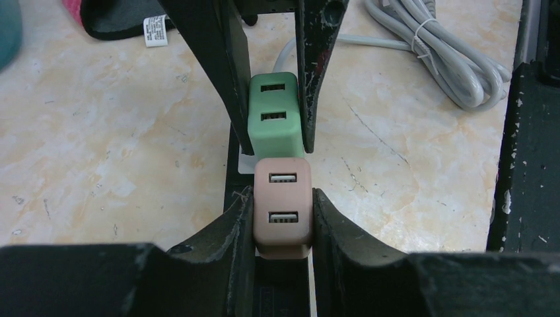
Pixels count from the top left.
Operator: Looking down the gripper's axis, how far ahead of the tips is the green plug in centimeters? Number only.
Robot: 1.8
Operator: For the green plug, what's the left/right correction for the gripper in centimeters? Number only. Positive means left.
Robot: 0.5
